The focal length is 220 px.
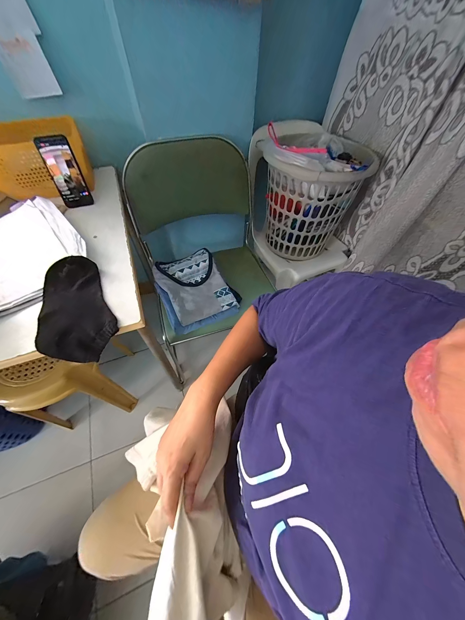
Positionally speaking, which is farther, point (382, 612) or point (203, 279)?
point (203, 279)

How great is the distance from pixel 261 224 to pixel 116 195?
1.906 feet

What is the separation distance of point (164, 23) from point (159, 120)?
29.0 centimetres

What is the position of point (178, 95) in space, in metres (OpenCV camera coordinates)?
(-0.190, -0.754, 0.776)

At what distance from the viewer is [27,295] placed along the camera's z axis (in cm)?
44.9

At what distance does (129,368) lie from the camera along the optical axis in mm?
1137

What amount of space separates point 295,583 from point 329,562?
0.152 feet

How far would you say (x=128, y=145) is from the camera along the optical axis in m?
0.752

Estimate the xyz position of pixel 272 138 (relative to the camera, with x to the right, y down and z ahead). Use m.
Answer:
(0.126, -0.538, 0.692)

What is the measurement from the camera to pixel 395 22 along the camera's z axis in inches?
22.64

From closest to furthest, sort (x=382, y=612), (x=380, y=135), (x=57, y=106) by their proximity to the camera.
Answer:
(x=382, y=612) < (x=57, y=106) < (x=380, y=135)

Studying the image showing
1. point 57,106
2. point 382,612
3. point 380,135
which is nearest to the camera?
point 382,612

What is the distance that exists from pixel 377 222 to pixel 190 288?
2.286 feet

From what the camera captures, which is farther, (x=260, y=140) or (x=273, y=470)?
(x=260, y=140)

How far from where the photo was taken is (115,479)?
799mm

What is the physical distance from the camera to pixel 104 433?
93.5 cm

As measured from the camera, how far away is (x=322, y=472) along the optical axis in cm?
19.9

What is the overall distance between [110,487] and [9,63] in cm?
127.1

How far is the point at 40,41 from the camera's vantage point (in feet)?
1.755

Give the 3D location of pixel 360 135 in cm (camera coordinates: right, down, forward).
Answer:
(45.4, -61.8, 78.2)

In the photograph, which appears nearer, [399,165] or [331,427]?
[331,427]

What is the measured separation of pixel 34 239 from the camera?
0.538 meters

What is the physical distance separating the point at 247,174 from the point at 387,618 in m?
1.013
